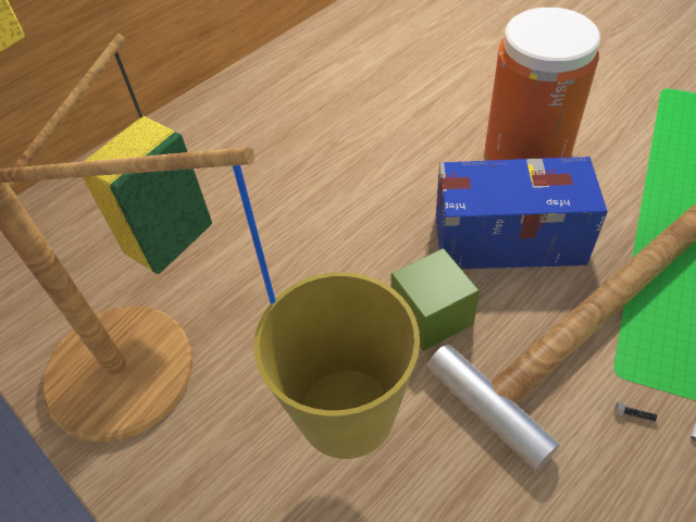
<question>Is the jar at (542,84) further away from the camera than point (51,73)? Answer in JSON.</question>
<answer>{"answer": false}</answer>
<question>Which is farther out, the sponge at (150,199) or the block at (437,297)? Answer in JSON.</question>
<answer>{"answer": "block"}</answer>
<question>Hey, which is nearer the camera, point (589,182) or point (415,483)? Answer in JSON.</question>
<answer>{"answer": "point (415,483)"}</answer>
<question>is the bolt at (635,412) more distant from the lens than point (23,195)
Answer in JSON.</question>
<answer>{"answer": false}</answer>
<question>Where along the depth axis is point (76,340), counting from the camera (centimetres)? Answer in JSON.</question>
<answer>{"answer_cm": 54.9}</answer>
